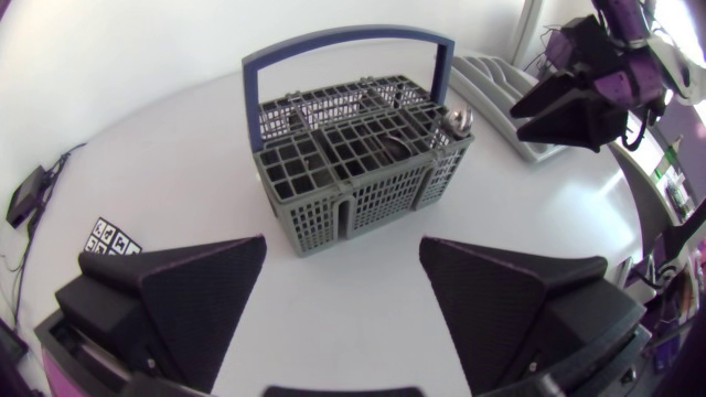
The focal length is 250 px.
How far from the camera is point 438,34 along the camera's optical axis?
0.192m

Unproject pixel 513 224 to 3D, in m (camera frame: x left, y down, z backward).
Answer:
(-0.256, 0.067, -0.308)

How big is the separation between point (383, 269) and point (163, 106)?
0.606 meters

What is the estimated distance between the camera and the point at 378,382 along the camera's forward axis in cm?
19.1

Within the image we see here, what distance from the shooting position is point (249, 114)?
0.187 m

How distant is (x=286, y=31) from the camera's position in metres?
0.566

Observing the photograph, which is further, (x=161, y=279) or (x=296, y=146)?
(x=296, y=146)

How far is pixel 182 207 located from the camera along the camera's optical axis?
1.028ft

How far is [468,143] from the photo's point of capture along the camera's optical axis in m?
0.242

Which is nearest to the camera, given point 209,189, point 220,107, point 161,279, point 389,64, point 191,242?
point 161,279

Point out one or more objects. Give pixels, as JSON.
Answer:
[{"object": "small card", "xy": [114, 238]}]

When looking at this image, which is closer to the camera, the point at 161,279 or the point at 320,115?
the point at 161,279

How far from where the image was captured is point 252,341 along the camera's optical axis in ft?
0.698

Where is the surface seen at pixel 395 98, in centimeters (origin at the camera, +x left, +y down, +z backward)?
(-6.3, -9.7, -28.4)

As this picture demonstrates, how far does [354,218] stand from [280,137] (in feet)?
0.363

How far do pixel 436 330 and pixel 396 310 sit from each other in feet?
0.172

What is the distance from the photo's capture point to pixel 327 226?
9.49 inches

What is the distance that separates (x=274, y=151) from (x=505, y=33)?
4.484 ft
